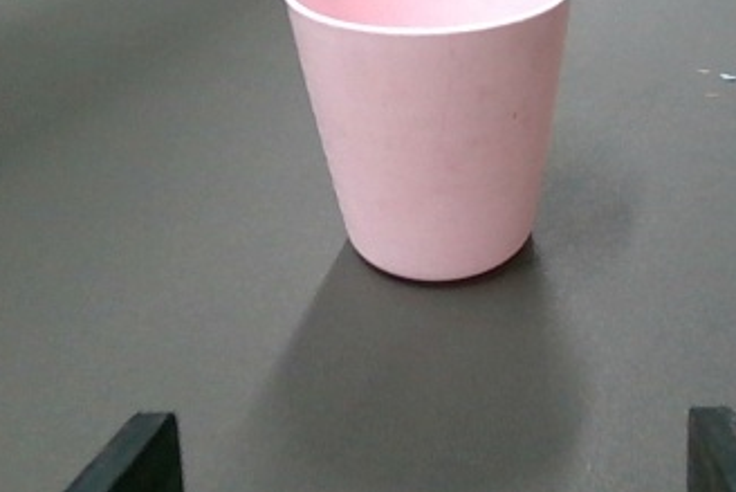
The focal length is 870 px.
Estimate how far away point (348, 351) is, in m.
0.225
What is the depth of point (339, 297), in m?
0.244
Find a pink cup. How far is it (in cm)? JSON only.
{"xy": [429, 39], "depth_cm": 19.8}
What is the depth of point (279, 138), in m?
0.322
